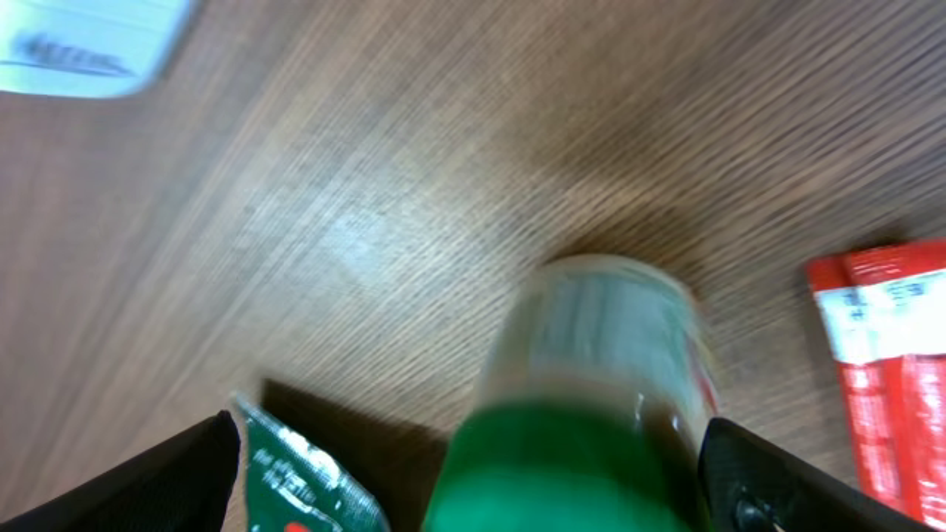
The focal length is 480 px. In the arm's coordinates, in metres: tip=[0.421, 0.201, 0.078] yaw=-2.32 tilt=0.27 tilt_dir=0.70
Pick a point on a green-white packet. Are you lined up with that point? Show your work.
Green-white packet: at (306, 497)
Where the gripper would land: (526, 291)
Error right in the image ≈ -0.102 m
Error up in the image ≈ -0.125 m
Image right, in the arm's axes = (cos(yaw), sin(yaw)) = (cos(-2.32), sin(-2.32)) = (-0.681, -0.732)
Image up, in the arm's axes = (-sin(yaw), cos(yaw)) = (0.732, -0.681)
Move = error right × image right + error up × image up = -0.102 × (-0.681, -0.732) + (-0.125) × (0.732, -0.681) = (-0.022, 0.160) m
New position = tip + move = (0.421, 0.201) + (-0.022, 0.160) = (0.399, 0.361) m
Distance to move = √((-0.022)² + 0.160²) = 0.162 m
Lined up (within 0.02 m)? 0.162 ≥ 0.02, so no
